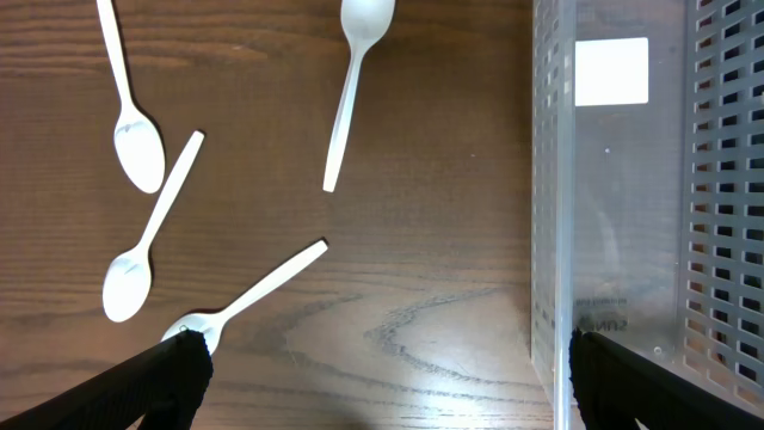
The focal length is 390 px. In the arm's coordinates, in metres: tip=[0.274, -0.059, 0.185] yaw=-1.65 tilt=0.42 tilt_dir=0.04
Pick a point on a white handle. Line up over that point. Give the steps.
White handle: at (312, 252)
Spot straight below the gripper: (397, 250)
Gap right in the image ≈ -0.065 m
Gap up in the image ≈ -0.002 m
Image right, in the arm's axes = (cos(yaw), sin(yaw)) = (cos(-1.65), sin(-1.65)) = (-0.079, -0.997)
Image up, in the arm's axes = (-sin(yaw), cos(yaw)) = (0.997, -0.079)
Move = gap right × image right + gap up × image up = -0.065 × (-0.079, -0.997) + (-0.002) × (0.997, -0.079) = (0.003, 0.065) m
Goal = tip + move = (0.274, -0.059) + (0.003, 0.065) = (0.277, 0.006) m
Length of the move = √(0.003² + 0.065²) = 0.065 m
Lined up to begin with (within 0.02 m)? 0.065 ≥ 0.02, so no
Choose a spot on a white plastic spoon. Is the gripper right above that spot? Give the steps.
White plastic spoon: at (208, 323)
Spot straight below the gripper: (397, 250)
Gap right in the image ≈ -0.149 m
Gap up in the image ≈ -0.060 m
Image right, in the arm's axes = (cos(yaw), sin(yaw)) = (cos(-1.65), sin(-1.65)) = (-0.079, -0.997)
Image up, in the arm's axes = (-sin(yaw), cos(yaw)) = (0.997, -0.079)
Move = gap right × image right + gap up × image up = -0.149 × (-0.079, -0.997) + (-0.060) × (0.997, -0.079) = (-0.048, 0.153) m
Goal = tip + move = (0.274, -0.059) + (-0.048, 0.153) = (0.226, 0.094) m
Length of the move = √((-0.048)² + 0.153²) = 0.160 m
Lined up (within 0.02 m)? 0.160 ≥ 0.02, so no
